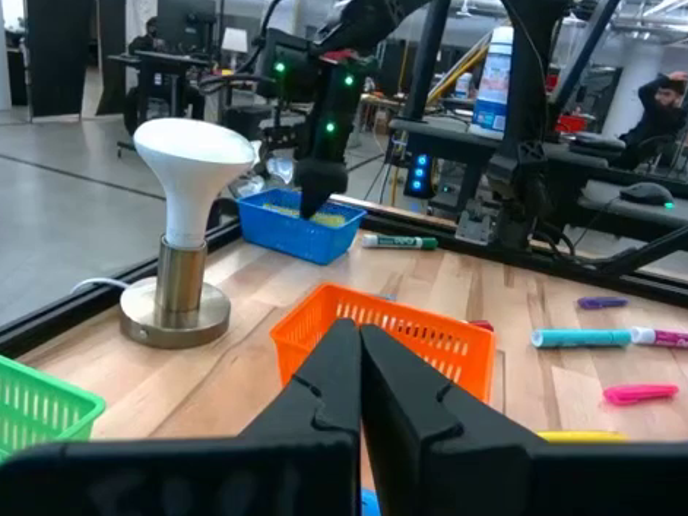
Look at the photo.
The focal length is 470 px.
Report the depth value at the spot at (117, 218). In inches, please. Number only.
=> 83.5
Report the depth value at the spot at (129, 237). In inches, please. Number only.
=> 78.7
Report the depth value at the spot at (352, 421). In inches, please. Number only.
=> 2.5
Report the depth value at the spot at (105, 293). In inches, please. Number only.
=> 14.0
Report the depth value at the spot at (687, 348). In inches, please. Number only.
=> 16.9
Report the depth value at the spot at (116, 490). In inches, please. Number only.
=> 1.4
